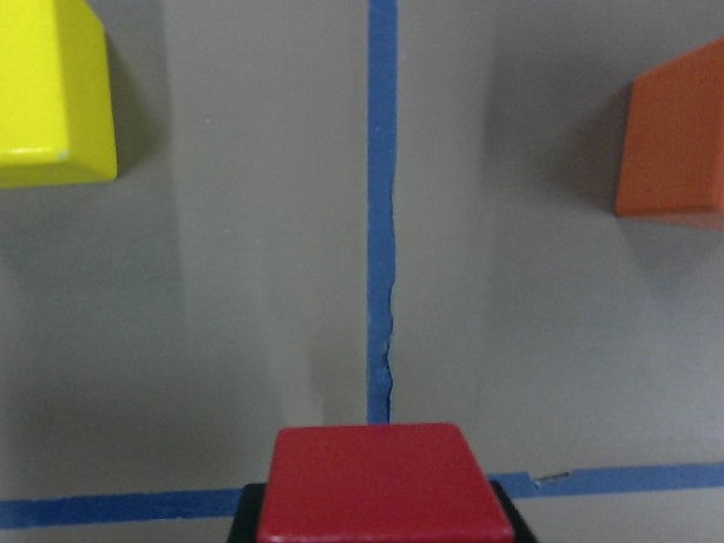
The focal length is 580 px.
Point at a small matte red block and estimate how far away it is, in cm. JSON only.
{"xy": [380, 515], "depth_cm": 11.5}
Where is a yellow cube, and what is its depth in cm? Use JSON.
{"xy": [14, 93], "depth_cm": 13.7}
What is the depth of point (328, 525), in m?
0.113
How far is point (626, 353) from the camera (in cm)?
21.1
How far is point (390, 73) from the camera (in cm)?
19.3
